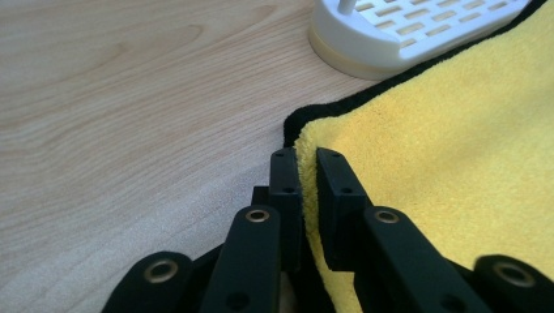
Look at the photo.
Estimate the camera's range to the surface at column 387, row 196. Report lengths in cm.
Approximately 9.8 centimetres

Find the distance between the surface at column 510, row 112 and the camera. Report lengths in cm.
Approximately 13.7 centimetres

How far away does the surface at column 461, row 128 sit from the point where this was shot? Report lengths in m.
Approximately 0.125 metres

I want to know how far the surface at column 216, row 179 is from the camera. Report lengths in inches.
Approximately 4.5 inches

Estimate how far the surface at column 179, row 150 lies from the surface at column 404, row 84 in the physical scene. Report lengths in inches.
Approximately 4.3 inches

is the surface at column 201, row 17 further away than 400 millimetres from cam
Nope

